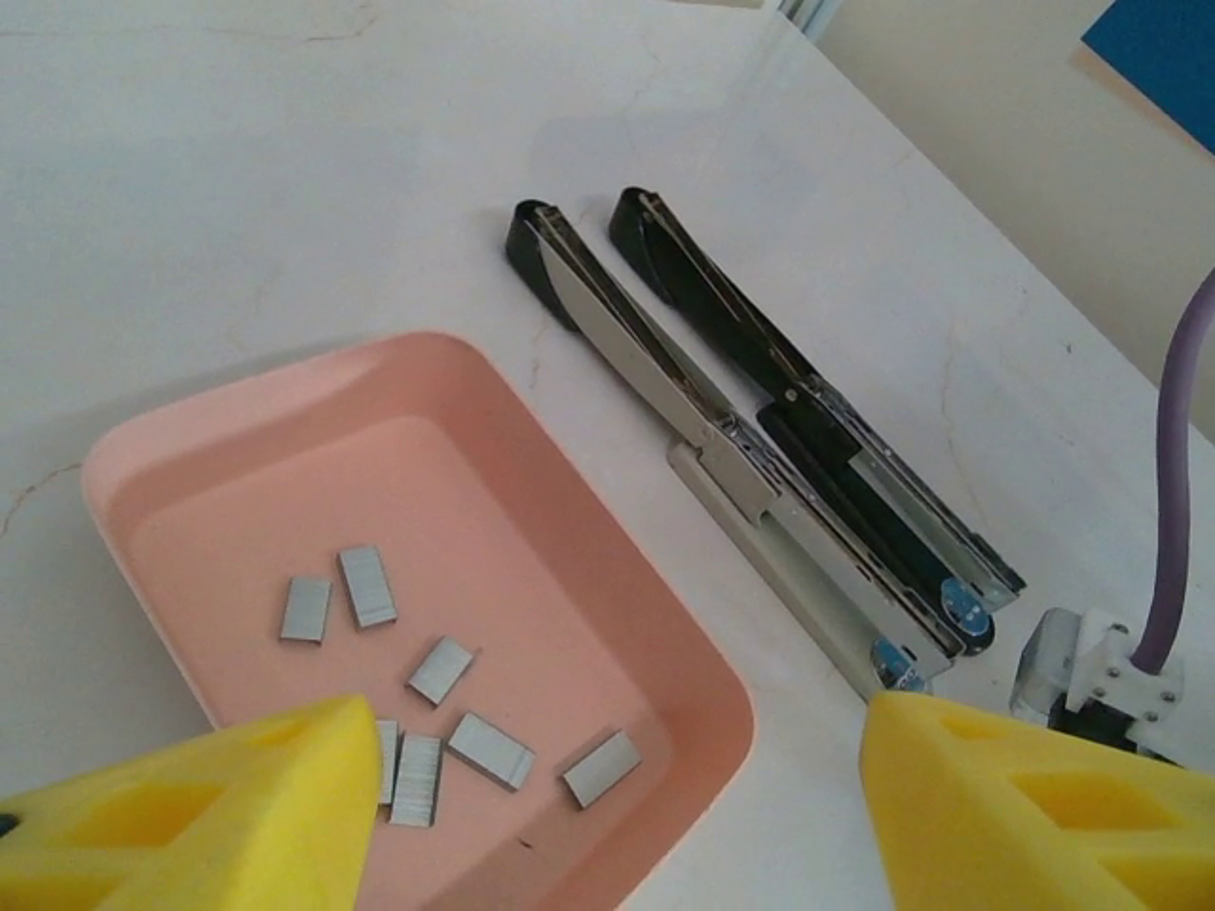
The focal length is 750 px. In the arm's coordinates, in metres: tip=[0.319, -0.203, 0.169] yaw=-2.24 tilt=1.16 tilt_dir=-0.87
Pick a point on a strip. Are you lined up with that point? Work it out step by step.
Strip: pixel (490, 750)
Where the gripper would land if lowered vertically: (402, 898)
Error right in the image ≈ 0.020 m
Error up in the image ≈ 0.040 m
Image right, in the arm's axes = (cos(yaw), sin(yaw)) = (cos(-2.24), sin(-2.24)) = (-0.620, -0.784)
Image up, in the arm's axes = (-sin(yaw), cos(yaw)) = (0.784, -0.620)
Move = error right × image right + error up × image up = 0.020 × (-0.620, -0.784) + 0.040 × (0.784, -0.620) = (0.019, -0.040) m
Target = tip + move = (0.319, -0.203) + (0.019, -0.040) = (0.338, -0.243) m
Length of the move = √(0.019² + (-0.040)²) = 0.044 m
Lined up (within 0.02 m)? 0.044 ≥ 0.02, so no
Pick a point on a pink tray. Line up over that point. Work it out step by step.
Pink tray: pixel (393, 445)
Where the gripper would land if lowered vertically: (402, 898)
Error right in the image ≈ -0.028 m
Error up in the image ≈ 0.146 m
Image right, in the arm's axes = (cos(yaw), sin(yaw)) = (cos(-2.24), sin(-2.24)) = (-0.620, -0.784)
Image up, in the arm's axes = (-sin(yaw), cos(yaw)) = (0.784, -0.620)
Move = error right × image right + error up × image up = -0.028 × (-0.620, -0.784) + 0.146 × (0.784, -0.620) = (0.132, -0.069) m
Target = tip + move = (0.319, -0.203) + (0.132, -0.069) = (0.451, -0.272) m
Length of the move = √(0.132² + (-0.069)²) = 0.149 m
Lined up already (within 0.02 m)? 0.149 ≥ 0.02, so no
